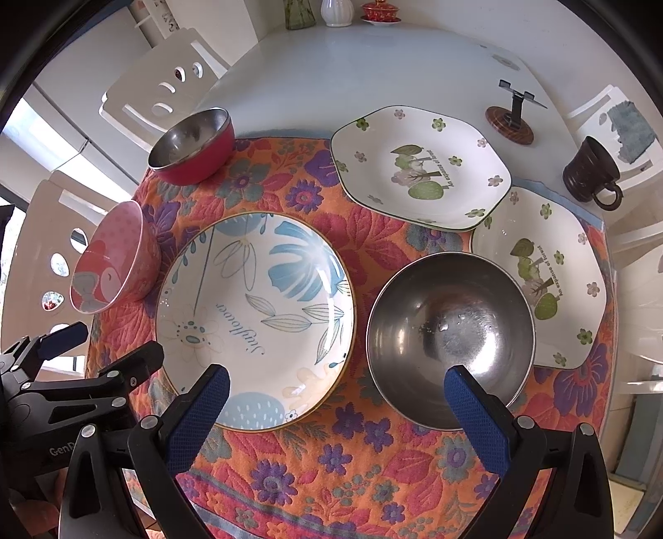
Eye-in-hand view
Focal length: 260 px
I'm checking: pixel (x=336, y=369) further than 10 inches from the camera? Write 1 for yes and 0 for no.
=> 0
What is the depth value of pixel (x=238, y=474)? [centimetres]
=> About 19.7 centimetres.
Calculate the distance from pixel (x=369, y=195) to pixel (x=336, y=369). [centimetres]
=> I'd say 16.0 centimetres.
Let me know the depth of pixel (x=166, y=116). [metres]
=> The camera is 0.367 metres from pixel (x=166, y=116).
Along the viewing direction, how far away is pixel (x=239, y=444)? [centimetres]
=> Close to 20.6 centimetres.
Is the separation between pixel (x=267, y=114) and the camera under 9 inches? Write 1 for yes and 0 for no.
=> 0
